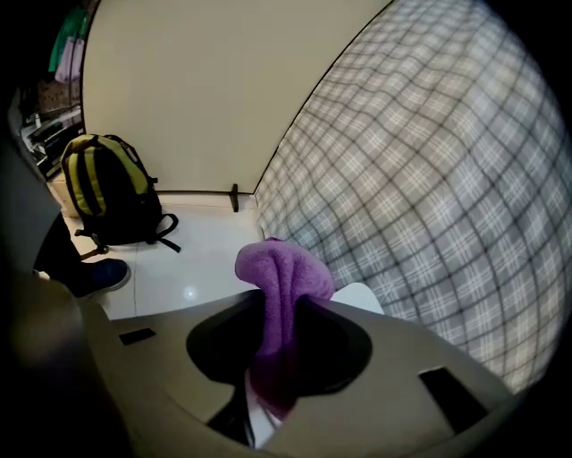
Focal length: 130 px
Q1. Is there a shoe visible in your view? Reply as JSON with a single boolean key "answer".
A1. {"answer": true}

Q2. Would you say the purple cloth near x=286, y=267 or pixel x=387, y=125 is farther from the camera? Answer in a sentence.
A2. Depth comparison of the purple cloth near x=286, y=267 and pixel x=387, y=125: the farther is pixel x=387, y=125.

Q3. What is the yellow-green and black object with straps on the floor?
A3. It is a backpack.

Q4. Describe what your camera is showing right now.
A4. A gripper is holding a purple cloth in front of a plaid fabric surface, with a yellow-green and black backpack and someone's dark shoe on a light floor to the left.

